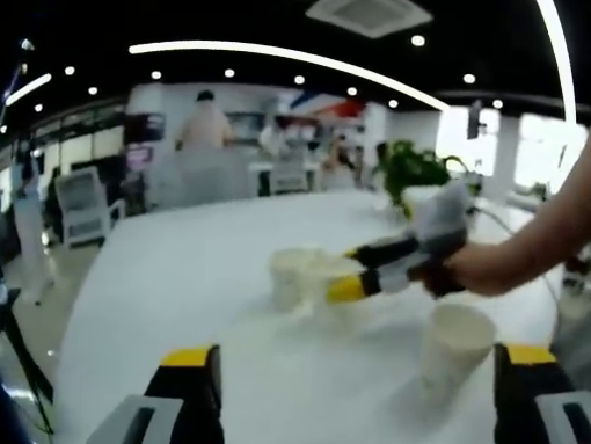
Prompt: Which is nearer in depth, the white table at <187, 270> or point <422, 181>?
Response: The white table at <187, 270>

Prompt: Give me the range from the camera to point <216, 328>.
Response: 329 millimetres

Prompt: I want the one farther from the camera, the potted plant at <413, 173> or point <547, 150>.
Response: Point <547, 150>

